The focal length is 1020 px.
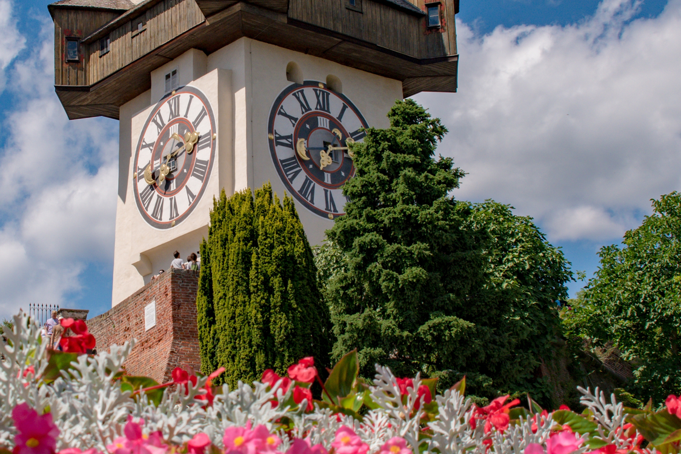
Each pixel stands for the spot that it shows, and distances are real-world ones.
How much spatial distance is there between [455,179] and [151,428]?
42.3 ft

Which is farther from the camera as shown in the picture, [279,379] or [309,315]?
[309,315]

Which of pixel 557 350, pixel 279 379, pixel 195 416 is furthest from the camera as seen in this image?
pixel 557 350

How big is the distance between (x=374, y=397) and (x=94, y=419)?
1.17m

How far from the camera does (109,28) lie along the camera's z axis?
849 inches

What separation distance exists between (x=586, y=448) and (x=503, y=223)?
809 inches

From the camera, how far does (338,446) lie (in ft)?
7.34

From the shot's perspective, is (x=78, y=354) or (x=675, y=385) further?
(x=675, y=385)

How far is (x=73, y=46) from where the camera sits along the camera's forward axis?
71.9 ft

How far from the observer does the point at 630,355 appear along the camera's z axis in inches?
918

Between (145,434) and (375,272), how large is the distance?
39.7ft

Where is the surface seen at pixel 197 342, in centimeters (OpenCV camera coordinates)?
(-245, 197, 1744)

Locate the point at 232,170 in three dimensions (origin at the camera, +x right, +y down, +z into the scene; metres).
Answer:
(-2.08, -1.09, 19.44)

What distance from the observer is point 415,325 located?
542 inches

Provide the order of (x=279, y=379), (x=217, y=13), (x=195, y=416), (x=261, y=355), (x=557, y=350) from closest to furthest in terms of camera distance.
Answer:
(x=195, y=416) < (x=279, y=379) < (x=261, y=355) < (x=217, y=13) < (x=557, y=350)

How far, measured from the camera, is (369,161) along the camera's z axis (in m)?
15.1

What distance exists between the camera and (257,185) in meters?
19.1

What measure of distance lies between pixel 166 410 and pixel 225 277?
13.6 m

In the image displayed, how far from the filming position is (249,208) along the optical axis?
16558 millimetres

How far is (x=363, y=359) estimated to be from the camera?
13599mm

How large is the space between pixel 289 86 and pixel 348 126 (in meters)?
1.55

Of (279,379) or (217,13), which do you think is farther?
(217,13)

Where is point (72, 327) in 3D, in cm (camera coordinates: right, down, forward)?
(-82, 31, 310)
